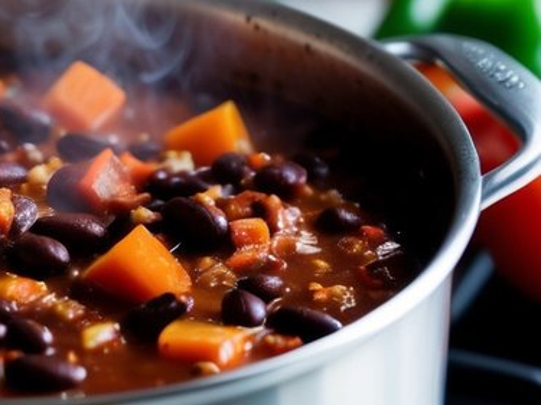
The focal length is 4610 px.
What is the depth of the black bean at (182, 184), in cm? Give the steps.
Endpoints: (146, 185), (210, 186)
Real size ≈ 1.8 cm
Apparent size = √((210 - 146)² + (186 - 185)²) = 64 px
Depth = focal length · real size / apparent size = 4610 · 1.8 / 64 = 129.7 cm
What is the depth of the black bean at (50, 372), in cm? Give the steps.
Endpoints: (4, 376), (86, 373)
Real size ≈ 2.2 cm
Apparent size = √((86 - 4)² + (376 - 373)²) = 82 px
Depth = focal length · real size / apparent size = 4610 · 2.2 / 82 = 123.7 cm
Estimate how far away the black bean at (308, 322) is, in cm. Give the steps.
Endpoints: (270, 314), (336, 332)
Real size ≈ 1.9 cm
Apparent size = √((336 - 270)² + (332 - 314)²) = 68 px
Depth = focal length · real size / apparent size = 4610 · 1.9 / 68 = 128.8 cm
